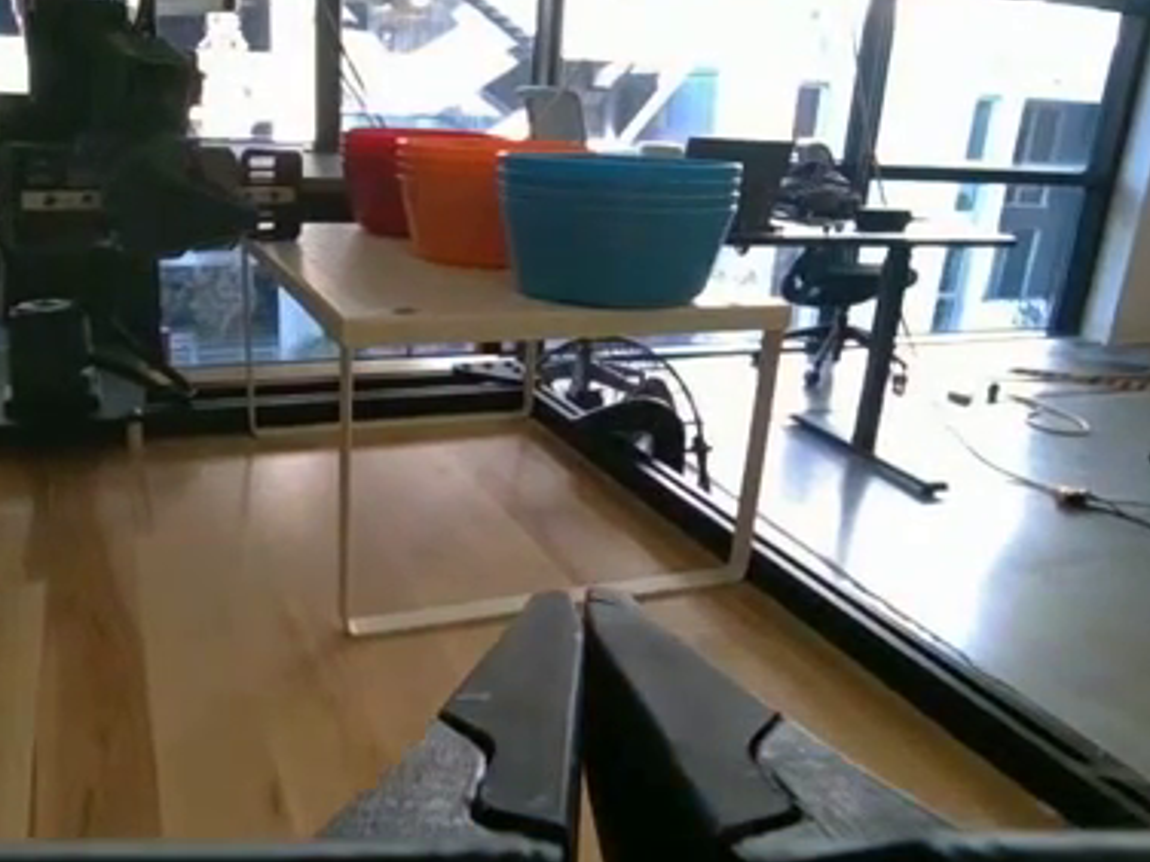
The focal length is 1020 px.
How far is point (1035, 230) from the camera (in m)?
4.32
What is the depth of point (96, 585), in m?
0.52
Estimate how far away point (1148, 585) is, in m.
2.36
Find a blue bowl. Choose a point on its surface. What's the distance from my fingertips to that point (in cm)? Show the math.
Where the fingertips would meet: at (590, 636), depth: about 10.9 cm
Blue bowl: at (607, 258), depth: about 47.1 cm
Forward = object depth - fingertip depth = 47.1 - 10.9 = 36.2 cm
Right of the fingertips: about 4.3 cm
Down from the fingertips: about -11.4 cm
Straight-line distance = sqrt(forward^2 + right^2 + down^2) = sqrt(36.2^2 + 4.3^2 + (-11.4)^2) = 38.2 cm
